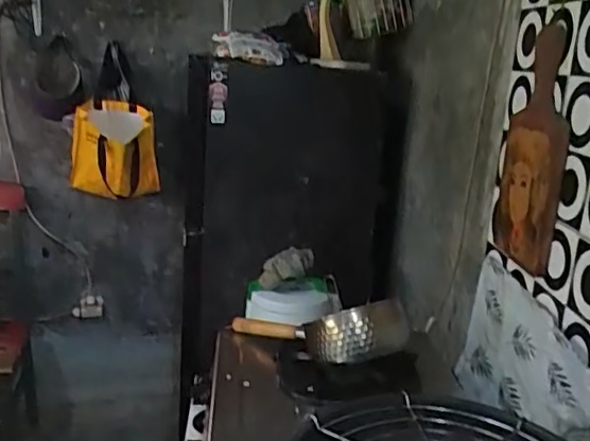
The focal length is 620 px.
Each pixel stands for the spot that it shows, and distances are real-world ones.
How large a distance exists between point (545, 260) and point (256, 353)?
18.76 inches

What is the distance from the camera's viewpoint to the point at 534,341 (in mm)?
896

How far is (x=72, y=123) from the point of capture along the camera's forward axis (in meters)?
1.63

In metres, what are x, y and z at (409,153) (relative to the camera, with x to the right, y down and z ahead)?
(0.300, -0.177, 1.630)

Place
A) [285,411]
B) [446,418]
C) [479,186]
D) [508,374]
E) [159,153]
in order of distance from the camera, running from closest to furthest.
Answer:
1. [446,418]
2. [285,411]
3. [508,374]
4. [479,186]
5. [159,153]

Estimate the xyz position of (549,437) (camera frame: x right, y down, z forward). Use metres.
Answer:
(0.260, 0.222, 0.632)

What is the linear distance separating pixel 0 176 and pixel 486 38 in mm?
1356

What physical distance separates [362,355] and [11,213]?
135.3 cm

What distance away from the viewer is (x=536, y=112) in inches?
35.88

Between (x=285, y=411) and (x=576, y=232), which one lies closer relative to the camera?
(x=576, y=232)

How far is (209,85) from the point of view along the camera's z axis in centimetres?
136.7

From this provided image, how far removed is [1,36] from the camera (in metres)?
1.49

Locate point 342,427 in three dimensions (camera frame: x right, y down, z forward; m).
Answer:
(0.048, 0.212, 0.633)

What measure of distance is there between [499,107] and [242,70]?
1.933 feet

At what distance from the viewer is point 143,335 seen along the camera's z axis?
7.017 feet

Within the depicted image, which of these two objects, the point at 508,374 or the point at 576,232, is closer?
the point at 576,232

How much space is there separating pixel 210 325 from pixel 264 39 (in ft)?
2.42

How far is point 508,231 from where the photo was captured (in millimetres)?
979

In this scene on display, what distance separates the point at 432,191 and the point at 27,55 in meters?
1.06

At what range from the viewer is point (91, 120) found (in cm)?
157.6

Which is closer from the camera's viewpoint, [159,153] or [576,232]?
[576,232]

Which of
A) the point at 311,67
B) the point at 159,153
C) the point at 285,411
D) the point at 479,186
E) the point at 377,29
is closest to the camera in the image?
the point at 285,411

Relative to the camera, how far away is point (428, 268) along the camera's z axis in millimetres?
1448
